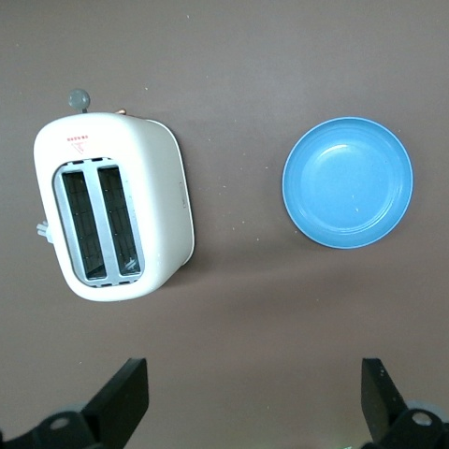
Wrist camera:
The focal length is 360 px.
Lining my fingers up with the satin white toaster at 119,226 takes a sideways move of 0.187 meters left.
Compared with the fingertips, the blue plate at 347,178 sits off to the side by 0.116 meters right.
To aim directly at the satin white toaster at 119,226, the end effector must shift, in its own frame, up.
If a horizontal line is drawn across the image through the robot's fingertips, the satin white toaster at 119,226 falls above it.
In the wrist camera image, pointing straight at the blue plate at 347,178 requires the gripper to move up.
